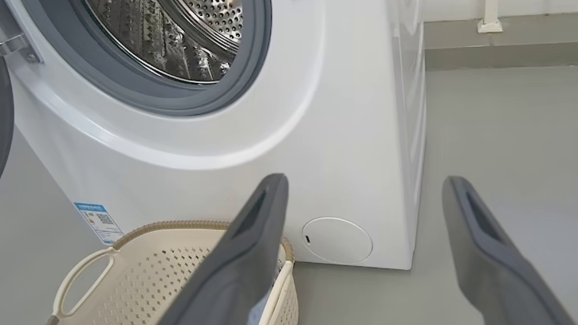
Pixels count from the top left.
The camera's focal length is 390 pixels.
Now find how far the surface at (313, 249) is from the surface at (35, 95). The direct distance between the surface at (35, 95) and the surface at (313, 249) works out to 17.4 in.
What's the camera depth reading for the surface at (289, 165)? In this image, the depth of the surface at (289, 165) is roughly 20.1 in.
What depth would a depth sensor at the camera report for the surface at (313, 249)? The z-distance from the camera to the surface at (313, 249) is 23.7 in.
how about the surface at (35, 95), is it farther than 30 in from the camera No
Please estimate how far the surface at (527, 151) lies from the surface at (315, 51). Straight-line distance, the surface at (527, 151) to the surface at (315, 51): 22.3 in.
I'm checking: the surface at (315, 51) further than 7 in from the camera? Yes
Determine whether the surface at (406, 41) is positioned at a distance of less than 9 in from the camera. No
